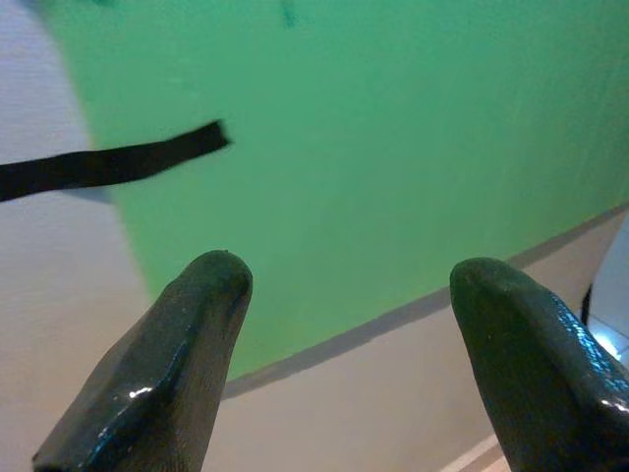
Taking depth into account, the point at (144,181) and the black tape strip @ (109,162) are 1.6 centimeters apart.
Looking through the camera, the black tape strip @ (109,162) is about 16.8 centimeters away.
The depth of the point at (25,193) is 16.0 centimeters.
The camera is separated from the point at (69,305) by 19.2 centimeters.
The point at (144,181) is at a depth of 17.9 centimeters.
